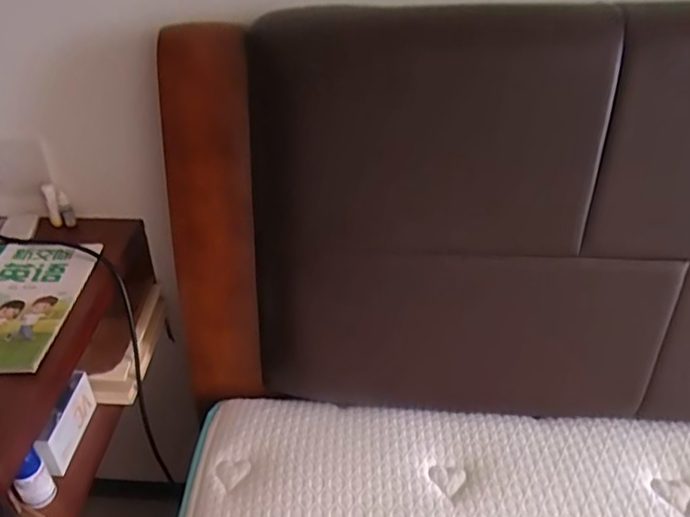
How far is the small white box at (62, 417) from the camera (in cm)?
78.5
